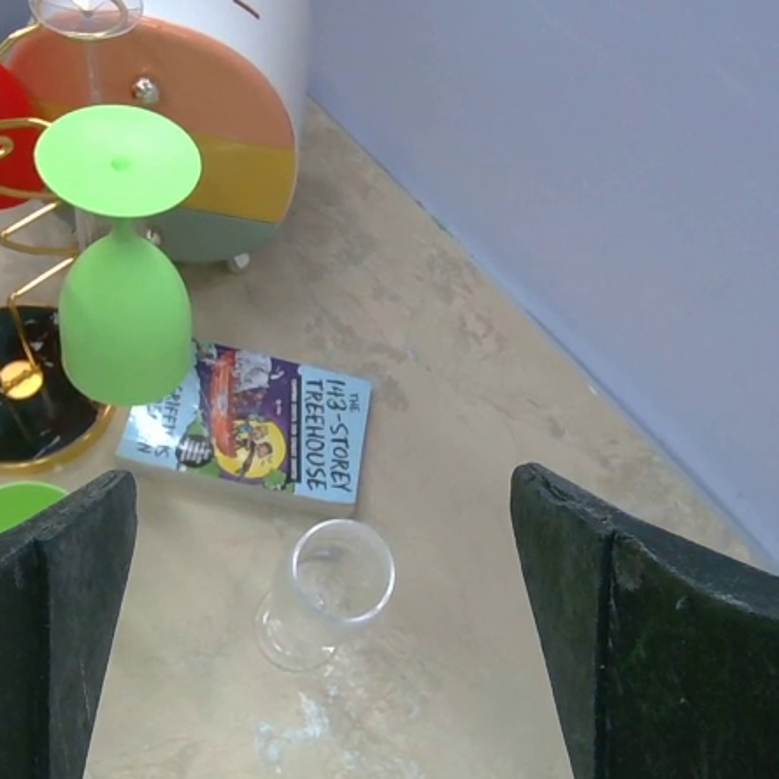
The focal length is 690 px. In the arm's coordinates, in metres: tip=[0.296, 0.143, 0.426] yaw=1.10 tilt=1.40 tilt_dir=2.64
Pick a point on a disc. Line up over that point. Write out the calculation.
Disc: pixel (118, 160)
Where the gripper would land: (215, 693)
Gap right in the picture ≈ -0.077 m
Gap up in the picture ≈ 0.201 m
Picture right, in the arm's axes = (cos(yaw), sin(yaw)) = (cos(1.10), sin(1.10)) = (0.454, 0.891)
Picture up, in the arm's axes = (-sin(yaw), cos(yaw)) = (-0.891, 0.454)
Move = gap right * picture right + gap up * picture up = -0.077 * (0.454, 0.891) + 0.201 * (-0.891, 0.454) = (-0.214, 0.023) m
Goal = tip + move = (0.296, 0.143) + (-0.214, 0.023) = (0.082, 0.166) m
Length of the move = sqrt((-0.214)^2 + 0.023^2) = 0.215 m
Lined up to begin with (within 0.02 m)? 0.215 >= 0.02, so no
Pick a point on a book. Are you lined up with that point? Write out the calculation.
Book: pixel (262, 423)
Where the gripper would land: (215, 693)
Gap right in the picture ≈ 0.023 m
Gap up in the picture ≈ 0.213 m
Picture right, in the arm's axes = (cos(yaw), sin(yaw)) = (cos(1.10), sin(1.10)) = (0.454, 0.891)
Picture up, in the arm's axes = (-sin(yaw), cos(yaw)) = (-0.891, 0.454)
Move = gap right * picture right + gap up * picture up = 0.023 * (0.454, 0.891) + 0.213 * (-0.891, 0.454) = (-0.179, 0.117) m
Goal = tip + move = (0.296, 0.143) + (-0.179, 0.117) = (0.117, 0.260) m
Length of the move = sqrt((-0.179)^2 + 0.117^2) = 0.214 m
Lined up (within 0.02 m)? 0.214 >= 0.02, so no
